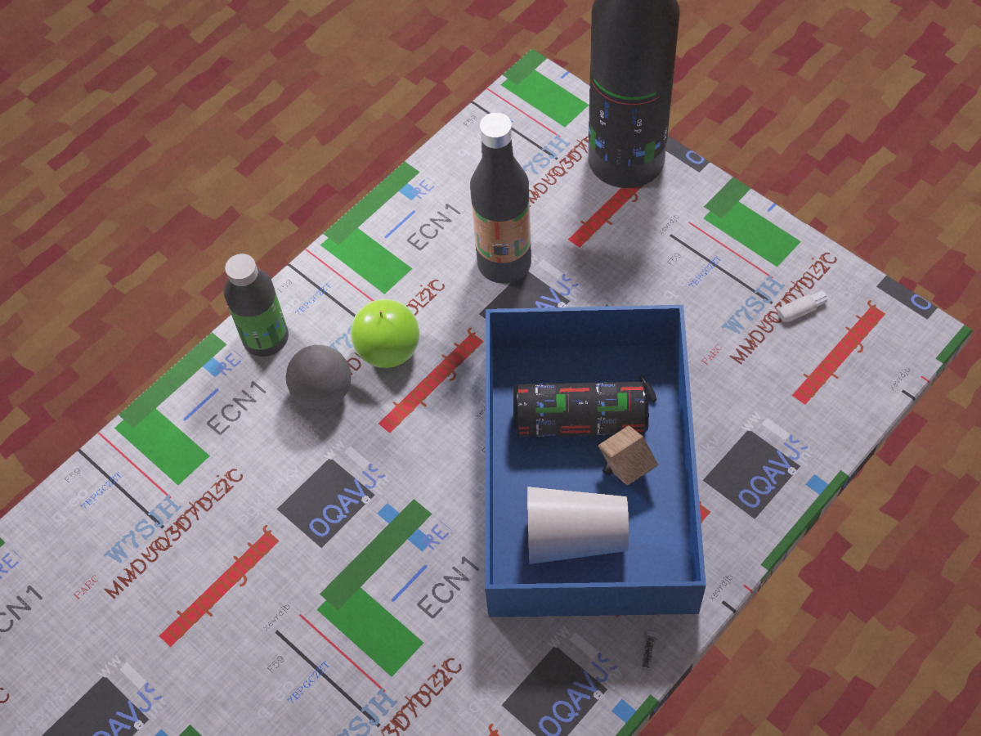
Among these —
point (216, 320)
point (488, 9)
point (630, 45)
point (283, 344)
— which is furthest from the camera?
point (488, 9)

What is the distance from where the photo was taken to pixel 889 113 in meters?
2.811

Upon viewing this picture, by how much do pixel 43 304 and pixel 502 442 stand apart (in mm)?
1528

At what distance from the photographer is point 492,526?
1.373m

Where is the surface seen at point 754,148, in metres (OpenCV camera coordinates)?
(0.525, -0.435, 2.783)

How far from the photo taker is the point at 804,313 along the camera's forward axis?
1.482 metres

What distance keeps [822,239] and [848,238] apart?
3.861 feet

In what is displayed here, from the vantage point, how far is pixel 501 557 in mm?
1366

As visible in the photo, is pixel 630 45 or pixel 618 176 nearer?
pixel 630 45

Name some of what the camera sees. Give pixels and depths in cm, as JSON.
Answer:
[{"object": "bottle", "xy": [254, 307], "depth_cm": 141.4}, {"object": "can", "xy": [580, 409], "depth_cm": 138.7}]

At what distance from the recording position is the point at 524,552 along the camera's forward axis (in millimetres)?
1368

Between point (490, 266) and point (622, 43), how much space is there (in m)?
0.276

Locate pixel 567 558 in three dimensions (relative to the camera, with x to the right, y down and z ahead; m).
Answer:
(0.073, 0.180, 1.329)

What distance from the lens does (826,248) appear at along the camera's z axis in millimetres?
1532

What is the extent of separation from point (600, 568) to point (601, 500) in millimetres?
76

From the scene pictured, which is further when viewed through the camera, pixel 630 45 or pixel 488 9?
pixel 488 9

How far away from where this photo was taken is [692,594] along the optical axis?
1288mm

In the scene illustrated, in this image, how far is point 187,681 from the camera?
1321mm
